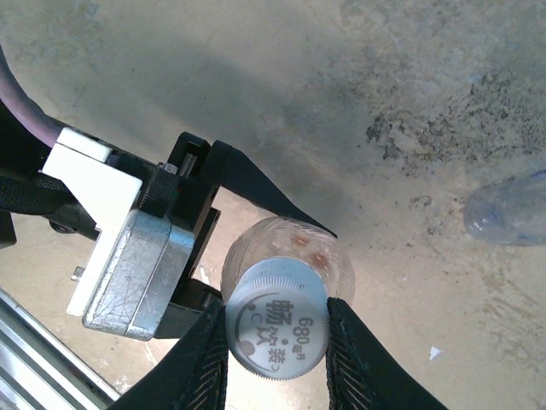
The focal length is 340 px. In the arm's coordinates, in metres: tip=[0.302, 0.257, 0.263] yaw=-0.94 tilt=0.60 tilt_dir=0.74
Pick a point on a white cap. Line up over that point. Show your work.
White cap: pixel (275, 323)
Spot straight below the gripper: (278, 317)
Gap right in the picture ≈ 0.000 m
Gap up in the picture ≈ 0.000 m
Picture right, in the arm's axes = (cos(yaw), sin(yaw)) = (cos(-0.94), sin(-0.94)) = (0.590, -0.808)
Picture up, in the arm's axes = (-sin(yaw), cos(yaw)) = (0.808, 0.590)
Move = gap right · picture right + gap up · picture up = 0.000 · (0.590, -0.808) + 0.000 · (0.808, 0.590) = (0.000, 0.000) m
Target = tip + move = (0.302, 0.257) + (0.000, 0.000) = (0.302, 0.257) m
Distance to move = √(0.000² + 0.000²) = 0.000 m
Lined up already (within 0.02 m)? 0.000 < 0.02, so yes
